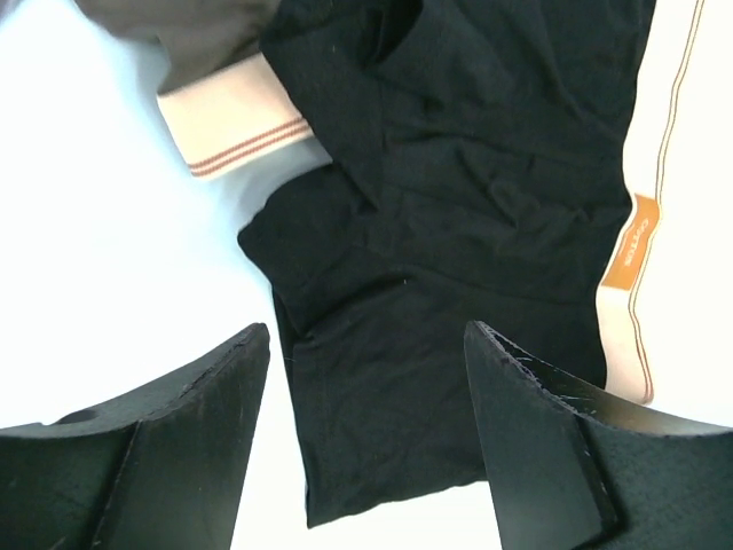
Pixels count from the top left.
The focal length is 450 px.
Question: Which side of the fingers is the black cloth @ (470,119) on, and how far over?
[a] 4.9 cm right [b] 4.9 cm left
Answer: [a]

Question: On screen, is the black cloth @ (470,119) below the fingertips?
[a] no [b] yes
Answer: [a]

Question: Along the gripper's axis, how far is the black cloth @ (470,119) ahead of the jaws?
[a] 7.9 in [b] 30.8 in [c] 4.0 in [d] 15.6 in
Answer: [c]

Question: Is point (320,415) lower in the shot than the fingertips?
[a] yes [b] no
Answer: [a]

